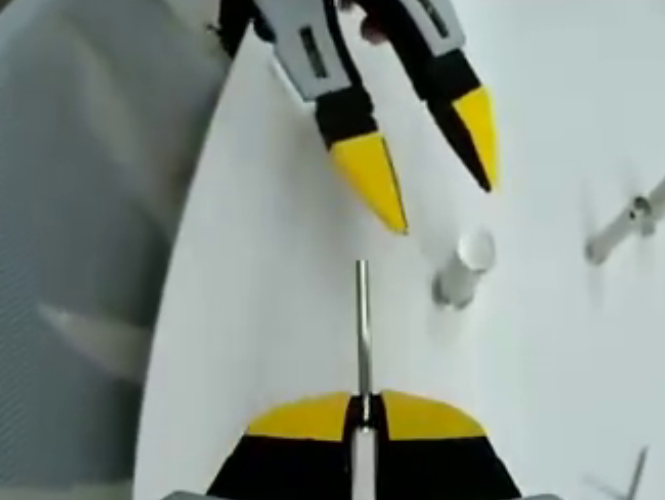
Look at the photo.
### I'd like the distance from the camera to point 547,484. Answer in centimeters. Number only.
19.5

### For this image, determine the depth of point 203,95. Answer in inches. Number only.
12.8

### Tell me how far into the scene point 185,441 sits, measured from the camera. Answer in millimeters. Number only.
219

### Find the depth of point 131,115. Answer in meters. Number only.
0.282

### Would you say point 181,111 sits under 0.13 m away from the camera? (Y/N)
N.

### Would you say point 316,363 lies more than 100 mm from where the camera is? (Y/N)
Y.

